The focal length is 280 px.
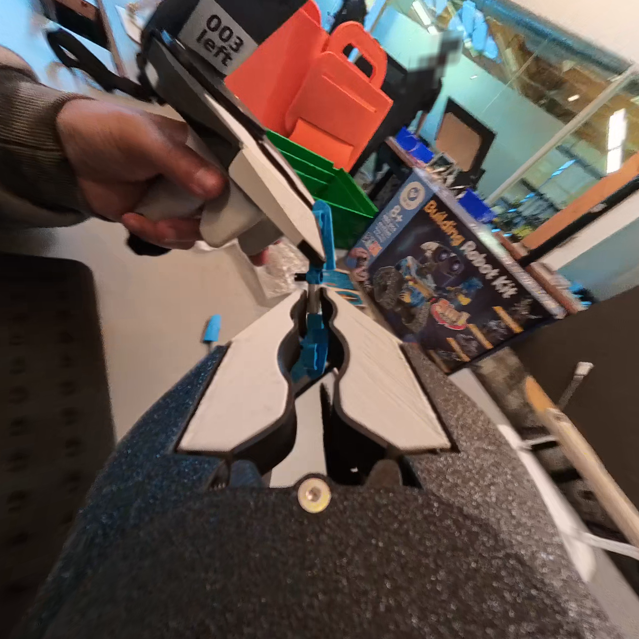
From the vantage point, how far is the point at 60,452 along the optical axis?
0.570 feet

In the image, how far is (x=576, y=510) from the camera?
191.1cm

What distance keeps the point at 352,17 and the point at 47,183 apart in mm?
2803

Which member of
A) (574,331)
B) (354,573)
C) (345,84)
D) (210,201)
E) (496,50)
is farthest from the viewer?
(496,50)

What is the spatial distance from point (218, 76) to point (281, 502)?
0.250 m

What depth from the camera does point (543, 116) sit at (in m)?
3.296

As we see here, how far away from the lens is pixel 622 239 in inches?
116.12

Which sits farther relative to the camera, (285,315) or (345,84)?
(345,84)

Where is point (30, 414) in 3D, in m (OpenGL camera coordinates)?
(-0.186, -0.061, -0.176)

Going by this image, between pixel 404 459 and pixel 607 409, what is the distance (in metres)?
0.495

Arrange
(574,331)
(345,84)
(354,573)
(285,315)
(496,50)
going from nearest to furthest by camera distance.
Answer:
(354,573), (285,315), (574,331), (345,84), (496,50)

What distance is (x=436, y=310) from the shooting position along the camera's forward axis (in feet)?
1.591

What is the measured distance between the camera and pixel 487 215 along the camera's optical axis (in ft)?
6.383

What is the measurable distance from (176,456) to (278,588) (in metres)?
0.035

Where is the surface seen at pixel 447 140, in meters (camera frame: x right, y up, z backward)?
(0.849, 1.191, -1.836)

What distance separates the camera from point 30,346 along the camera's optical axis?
0.197 metres

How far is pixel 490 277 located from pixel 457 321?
0.085 meters

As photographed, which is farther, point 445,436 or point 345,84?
point 345,84

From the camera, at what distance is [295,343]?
0.107m

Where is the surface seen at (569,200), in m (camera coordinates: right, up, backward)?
(3.093, 1.472, -3.427)

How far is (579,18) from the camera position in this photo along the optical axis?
2.747 m

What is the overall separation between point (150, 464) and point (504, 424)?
2.296 ft

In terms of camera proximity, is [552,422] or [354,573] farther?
[552,422]
